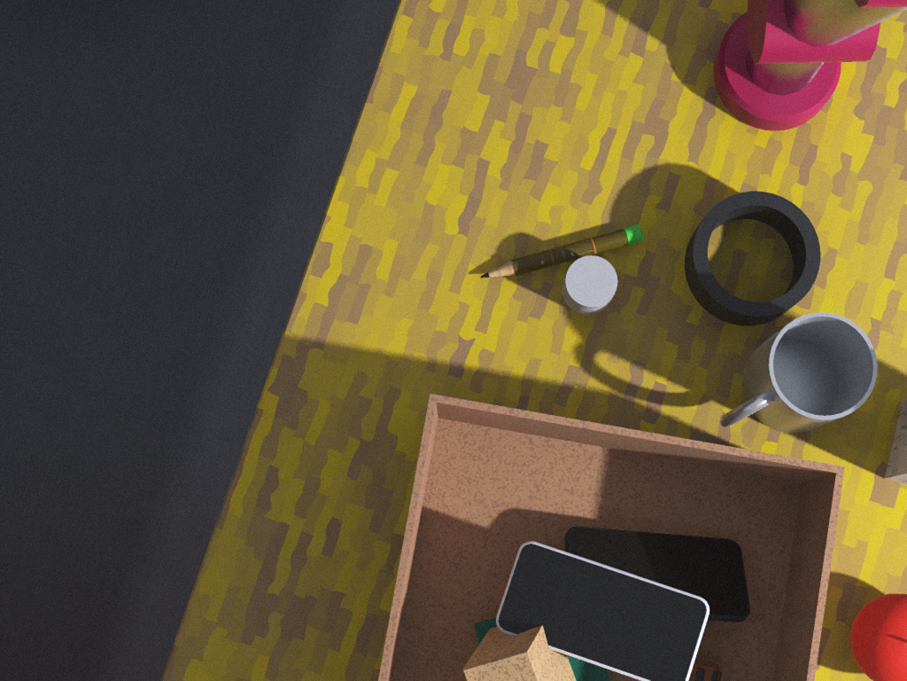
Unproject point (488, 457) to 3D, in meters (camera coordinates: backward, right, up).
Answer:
(-1.265, 0.027, -0.092)

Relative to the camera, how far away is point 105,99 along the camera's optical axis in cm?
210.0

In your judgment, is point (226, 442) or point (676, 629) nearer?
point (676, 629)

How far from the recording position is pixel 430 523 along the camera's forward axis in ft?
4.13

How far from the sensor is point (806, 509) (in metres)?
1.23

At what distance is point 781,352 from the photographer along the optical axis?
1275mm

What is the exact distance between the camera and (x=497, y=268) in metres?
1.28

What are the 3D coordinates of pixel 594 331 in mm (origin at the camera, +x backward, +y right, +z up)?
(-1282, 112, 7)

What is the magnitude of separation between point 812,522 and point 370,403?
1.154 feet

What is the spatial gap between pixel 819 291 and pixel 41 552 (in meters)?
1.13

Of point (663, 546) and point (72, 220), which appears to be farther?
point (72, 220)

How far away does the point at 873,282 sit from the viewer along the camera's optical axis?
128.7 cm

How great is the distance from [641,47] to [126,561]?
1.03 m

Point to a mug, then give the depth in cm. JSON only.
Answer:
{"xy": [807, 374], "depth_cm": 127.3}

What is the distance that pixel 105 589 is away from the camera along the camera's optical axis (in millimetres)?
2010

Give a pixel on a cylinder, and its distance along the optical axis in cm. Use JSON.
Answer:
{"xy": [589, 285], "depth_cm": 124.7}

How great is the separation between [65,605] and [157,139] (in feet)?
1.98

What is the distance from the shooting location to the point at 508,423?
1212 mm

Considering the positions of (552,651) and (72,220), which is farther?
(72,220)
